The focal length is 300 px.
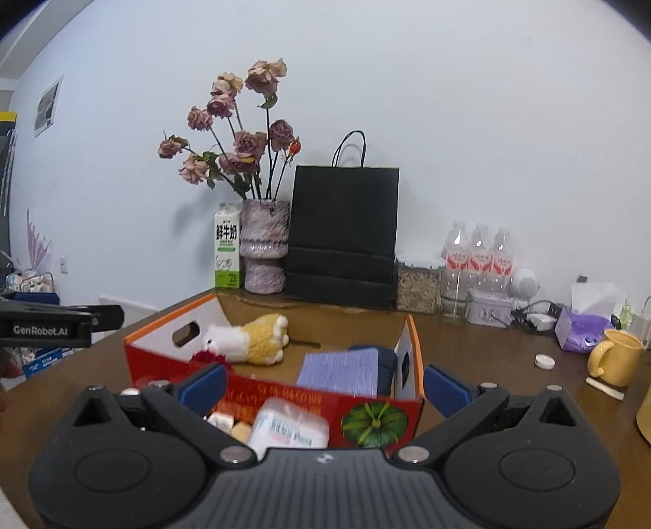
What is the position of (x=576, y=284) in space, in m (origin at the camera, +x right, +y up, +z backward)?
(0.547, 0.021, -0.493)

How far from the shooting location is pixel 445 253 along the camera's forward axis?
70.9cm

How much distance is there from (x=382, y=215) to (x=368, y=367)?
1.307 feet

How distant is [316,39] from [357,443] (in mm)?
980

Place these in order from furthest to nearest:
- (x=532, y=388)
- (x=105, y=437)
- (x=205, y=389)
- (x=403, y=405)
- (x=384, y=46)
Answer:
(x=384, y=46)
(x=532, y=388)
(x=403, y=405)
(x=205, y=389)
(x=105, y=437)

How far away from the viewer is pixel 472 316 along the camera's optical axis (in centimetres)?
63.0

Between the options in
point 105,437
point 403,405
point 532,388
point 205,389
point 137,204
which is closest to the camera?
point 105,437

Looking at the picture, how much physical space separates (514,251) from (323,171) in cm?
53.4

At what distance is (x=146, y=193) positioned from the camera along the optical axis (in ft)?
3.049

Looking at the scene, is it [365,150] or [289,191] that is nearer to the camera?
[365,150]

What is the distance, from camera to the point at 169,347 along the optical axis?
0.362 m

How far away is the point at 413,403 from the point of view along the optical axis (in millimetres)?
236

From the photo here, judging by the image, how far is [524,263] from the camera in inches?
26.96

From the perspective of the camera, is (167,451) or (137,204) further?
(137,204)

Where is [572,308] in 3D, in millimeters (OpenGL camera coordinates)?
(527, -30, -489)

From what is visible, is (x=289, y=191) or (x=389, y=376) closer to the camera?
(x=389, y=376)

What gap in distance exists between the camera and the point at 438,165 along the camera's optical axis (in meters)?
0.687

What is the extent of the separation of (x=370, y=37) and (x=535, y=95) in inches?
19.49

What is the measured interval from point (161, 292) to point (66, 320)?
100.1 cm

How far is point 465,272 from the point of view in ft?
2.182

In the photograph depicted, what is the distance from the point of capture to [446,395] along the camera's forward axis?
0.348 feet

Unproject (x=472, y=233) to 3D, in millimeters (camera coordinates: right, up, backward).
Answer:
(373, 154, -696)

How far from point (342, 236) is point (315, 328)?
282 mm
